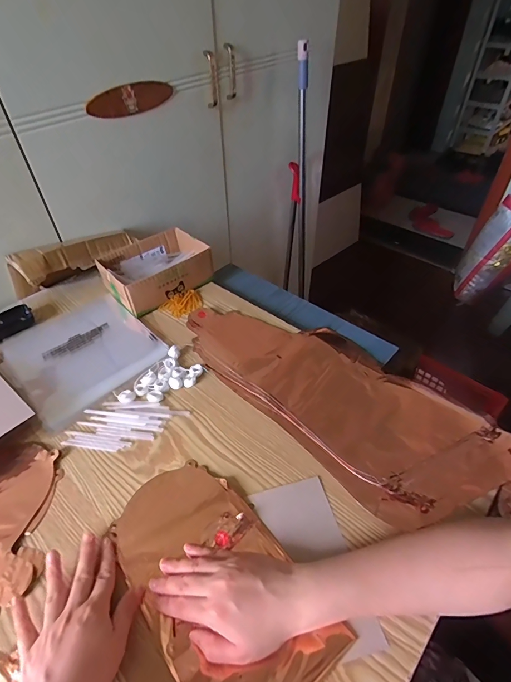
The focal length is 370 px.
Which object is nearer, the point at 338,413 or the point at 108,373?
the point at 338,413

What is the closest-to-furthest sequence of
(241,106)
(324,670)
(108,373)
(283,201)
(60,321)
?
(324,670)
(108,373)
(60,321)
(241,106)
(283,201)

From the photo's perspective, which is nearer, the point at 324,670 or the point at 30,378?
the point at 324,670

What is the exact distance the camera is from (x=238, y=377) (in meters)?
0.562

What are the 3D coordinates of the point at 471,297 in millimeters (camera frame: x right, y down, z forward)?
(1158, -233, 2029)

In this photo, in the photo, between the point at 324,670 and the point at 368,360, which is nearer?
the point at 324,670

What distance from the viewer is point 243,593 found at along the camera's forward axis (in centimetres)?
32.9

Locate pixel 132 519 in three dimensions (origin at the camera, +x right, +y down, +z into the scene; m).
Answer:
(-0.139, 0.202, 0.411)

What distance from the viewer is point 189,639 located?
0.337m

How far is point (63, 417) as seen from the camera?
512mm

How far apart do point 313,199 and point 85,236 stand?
1.044 m

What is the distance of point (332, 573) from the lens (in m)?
0.341

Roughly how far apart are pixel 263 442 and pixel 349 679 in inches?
9.45

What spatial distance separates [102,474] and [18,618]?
15.6 centimetres

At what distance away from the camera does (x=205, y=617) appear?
0.325 m

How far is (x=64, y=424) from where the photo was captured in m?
0.503

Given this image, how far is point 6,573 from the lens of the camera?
37.3cm

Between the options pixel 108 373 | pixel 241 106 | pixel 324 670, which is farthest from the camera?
pixel 241 106

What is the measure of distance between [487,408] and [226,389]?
26.97 inches

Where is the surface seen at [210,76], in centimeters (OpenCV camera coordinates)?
(-10.0, -58.2, 81.0)

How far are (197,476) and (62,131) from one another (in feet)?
2.181

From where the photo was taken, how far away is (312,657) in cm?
33.5

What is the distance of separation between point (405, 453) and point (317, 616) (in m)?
0.222
